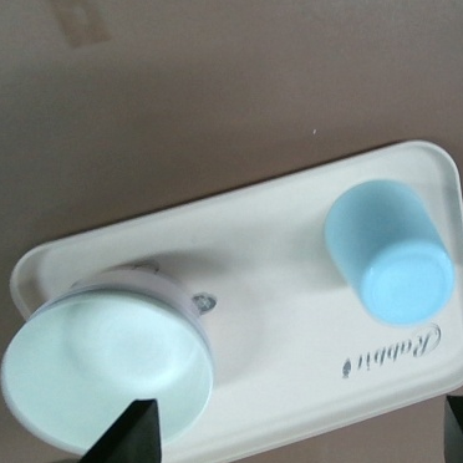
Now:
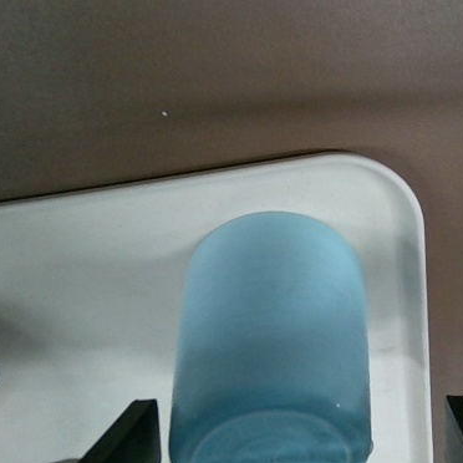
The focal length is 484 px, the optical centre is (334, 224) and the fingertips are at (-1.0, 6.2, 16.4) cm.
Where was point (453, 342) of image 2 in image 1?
out of view
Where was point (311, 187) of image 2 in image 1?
[393, 163]
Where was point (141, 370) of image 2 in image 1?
[300, 290]
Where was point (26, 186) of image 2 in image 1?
[237, 181]
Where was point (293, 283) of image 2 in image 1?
[397, 205]
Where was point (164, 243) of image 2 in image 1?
[314, 205]
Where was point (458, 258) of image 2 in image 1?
out of view
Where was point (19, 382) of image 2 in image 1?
[227, 307]
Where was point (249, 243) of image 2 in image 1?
[368, 195]
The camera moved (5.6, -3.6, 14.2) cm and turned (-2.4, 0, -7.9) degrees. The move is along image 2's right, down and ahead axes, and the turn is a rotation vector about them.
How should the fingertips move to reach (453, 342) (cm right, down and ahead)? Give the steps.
Match in image 1: out of view, so can't triangulate
Depth by eye ≈ 23.4 cm
Right of the camera = (x − centre x) × depth ÷ focal length = (453 − 334) × 23.4 ÷ 484 = 5.8 cm
Down from the camera = (y − centre y) × depth ÷ focal length = (342 − 224) × 23.4 ÷ 484 = 5.7 cm
From the fingertips = (right, down, depth) − fingertips = (5.8, 5.7, 23.4) − (-1.0, 6.2, 16.4) = (6.8, -0.5, 7.0) cm
If I closed now, would that point be between the fingertips? no
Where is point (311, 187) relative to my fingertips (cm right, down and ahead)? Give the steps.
Match in image 1: (393, 163)
Lens distortion: small
Corrected for the turn = (393, 163) rotated by (2.4, 0, 7.9) degrees = (403, 151)
Disparity in x = 403 − 311 = 92 px
Pixels from centre = 403 − 334 = 69 px
Depth = (focal length × move right − pixels from centre × move ahead) ÷ disparity = (484 × 5.6 − 69 × 14.2) ÷ 92 = (2710.4 − 979.8) ÷ 92 = 1730.6 ÷ 92 = 18.8 cm
Right of the camera = (x − centre x) × depth ÷ focal length = (311 − 334) × 18.8 ÷ 484 = -0.9 cm
Down from the camera = (y − centre y) × depth ÷ focal length = (187 − 224) × 18.8 ÷ 484 = -1.4 cm
From the fingertips = (right, down, depth) − fingertips = (-0.9, -1.4, 18.8) − (-1.0, 6.2, 16.4) = (0.1, -7.6, 2.4) cm
If I closed now, would that point be between the fingertips? no
